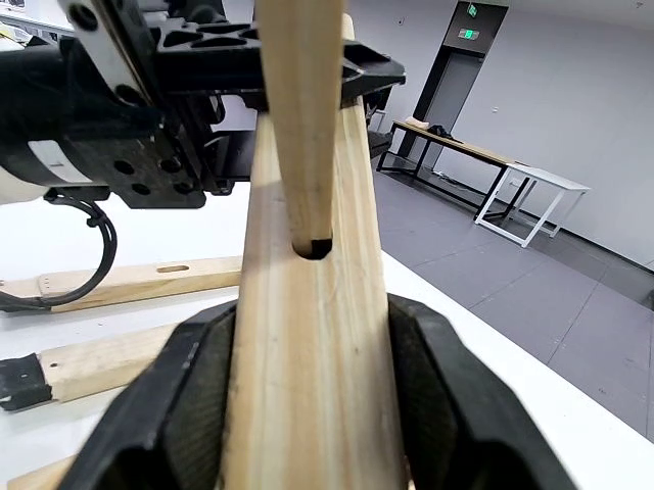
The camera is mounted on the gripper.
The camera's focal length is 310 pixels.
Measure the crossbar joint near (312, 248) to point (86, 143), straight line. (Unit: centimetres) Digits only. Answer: 9.8
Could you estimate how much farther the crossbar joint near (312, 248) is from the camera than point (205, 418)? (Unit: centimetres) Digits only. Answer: 2.4
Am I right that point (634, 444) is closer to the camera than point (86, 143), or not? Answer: nope
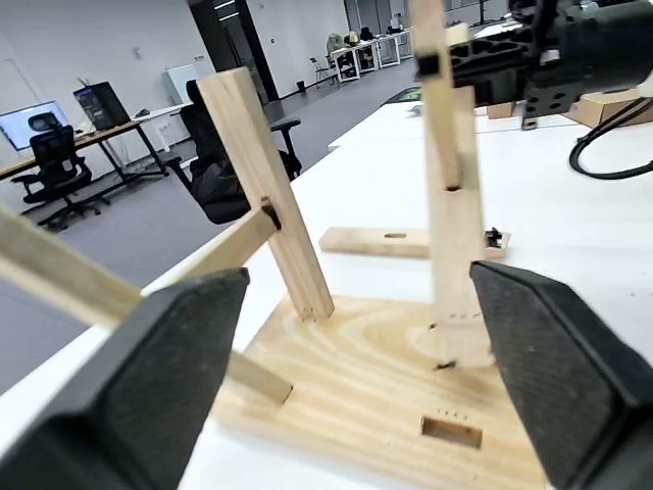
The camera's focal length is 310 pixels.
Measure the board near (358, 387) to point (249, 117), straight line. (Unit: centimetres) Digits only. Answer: 20.9
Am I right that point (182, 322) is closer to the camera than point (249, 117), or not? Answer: yep
